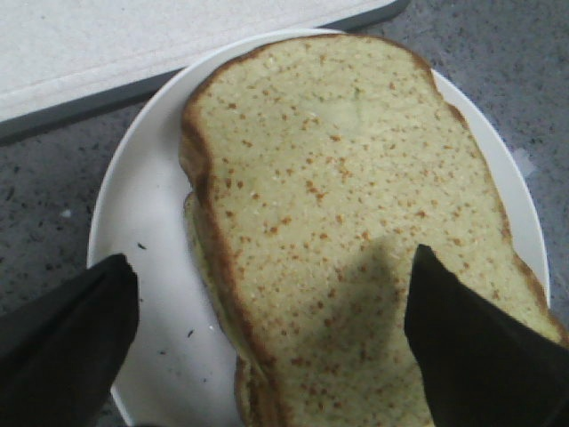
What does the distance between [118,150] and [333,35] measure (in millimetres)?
85

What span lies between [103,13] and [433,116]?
0.13 meters

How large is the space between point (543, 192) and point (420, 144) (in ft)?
0.36

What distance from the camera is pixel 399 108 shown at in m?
0.16

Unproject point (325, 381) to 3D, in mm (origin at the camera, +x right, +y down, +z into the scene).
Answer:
(12, 56, 130)

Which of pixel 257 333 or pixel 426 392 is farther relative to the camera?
pixel 257 333

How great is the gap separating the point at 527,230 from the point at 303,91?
4.76 inches

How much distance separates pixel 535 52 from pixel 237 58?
0.19 m

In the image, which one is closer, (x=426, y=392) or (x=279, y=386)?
(x=426, y=392)

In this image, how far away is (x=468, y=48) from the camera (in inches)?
9.12

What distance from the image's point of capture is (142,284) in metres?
0.15

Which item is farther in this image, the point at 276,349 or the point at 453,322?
the point at 276,349

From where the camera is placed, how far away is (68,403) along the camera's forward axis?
0.08 metres

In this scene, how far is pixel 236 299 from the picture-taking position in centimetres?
12.8

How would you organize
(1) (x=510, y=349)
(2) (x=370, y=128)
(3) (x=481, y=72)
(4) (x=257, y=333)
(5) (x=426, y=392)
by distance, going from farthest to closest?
1. (3) (x=481, y=72)
2. (2) (x=370, y=128)
3. (4) (x=257, y=333)
4. (5) (x=426, y=392)
5. (1) (x=510, y=349)

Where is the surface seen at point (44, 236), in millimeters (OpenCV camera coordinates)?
(-81, 14, 147)

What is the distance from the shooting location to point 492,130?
0.20 m

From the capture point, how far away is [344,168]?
5.66 inches

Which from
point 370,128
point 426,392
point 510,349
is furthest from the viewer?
point 370,128

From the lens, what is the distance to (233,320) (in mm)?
133

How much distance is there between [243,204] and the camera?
131 mm

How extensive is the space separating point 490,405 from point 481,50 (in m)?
0.21

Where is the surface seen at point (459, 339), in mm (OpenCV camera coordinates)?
(35, 29, 88)
